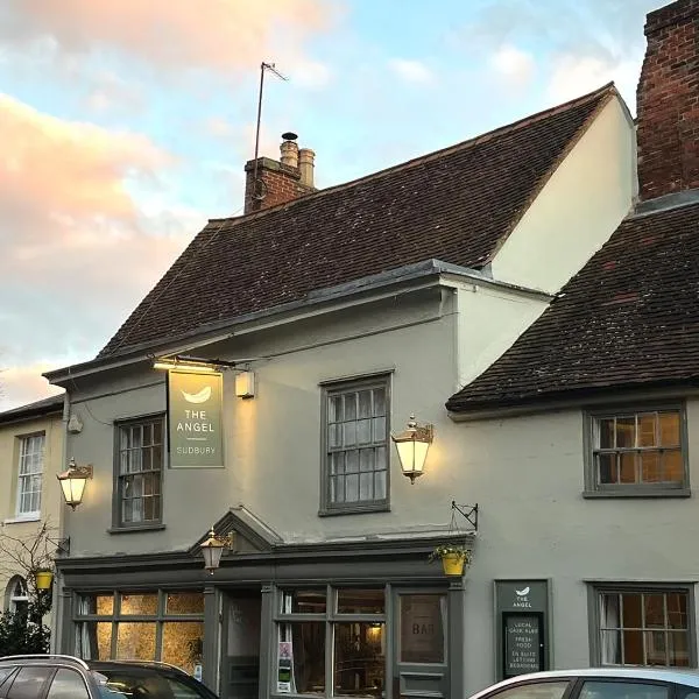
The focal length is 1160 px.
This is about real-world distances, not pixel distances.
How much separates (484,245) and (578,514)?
398cm

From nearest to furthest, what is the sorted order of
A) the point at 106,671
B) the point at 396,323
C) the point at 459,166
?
the point at 106,671 < the point at 396,323 < the point at 459,166

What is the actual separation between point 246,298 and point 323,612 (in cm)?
521

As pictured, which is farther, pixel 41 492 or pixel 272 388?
pixel 41 492

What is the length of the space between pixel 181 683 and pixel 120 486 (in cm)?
760

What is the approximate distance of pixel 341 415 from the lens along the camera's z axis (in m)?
15.4

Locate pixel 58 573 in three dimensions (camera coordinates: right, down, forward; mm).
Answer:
(-4829, 3726, 19203)

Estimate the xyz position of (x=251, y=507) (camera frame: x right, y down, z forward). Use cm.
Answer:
(-138, 221, 1620)

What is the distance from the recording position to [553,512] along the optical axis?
12.9 m

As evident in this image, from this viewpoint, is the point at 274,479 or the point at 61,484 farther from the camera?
the point at 61,484

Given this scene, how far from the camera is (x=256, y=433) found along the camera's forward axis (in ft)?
53.8

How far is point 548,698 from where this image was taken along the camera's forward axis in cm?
764

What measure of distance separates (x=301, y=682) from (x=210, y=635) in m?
1.79

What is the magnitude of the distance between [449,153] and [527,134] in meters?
1.60

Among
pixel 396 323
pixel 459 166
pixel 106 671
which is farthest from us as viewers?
pixel 459 166

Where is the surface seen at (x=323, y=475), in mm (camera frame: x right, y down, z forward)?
(-347, 1675, 15320)

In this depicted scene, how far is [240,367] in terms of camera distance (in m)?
16.7

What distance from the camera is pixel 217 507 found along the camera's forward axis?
16.7 metres

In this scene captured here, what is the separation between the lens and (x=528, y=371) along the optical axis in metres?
13.7

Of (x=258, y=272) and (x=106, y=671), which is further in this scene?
(x=258, y=272)

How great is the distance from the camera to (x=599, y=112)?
54.0 feet

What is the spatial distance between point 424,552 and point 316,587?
2.07 meters

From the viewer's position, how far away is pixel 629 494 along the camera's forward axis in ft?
40.5
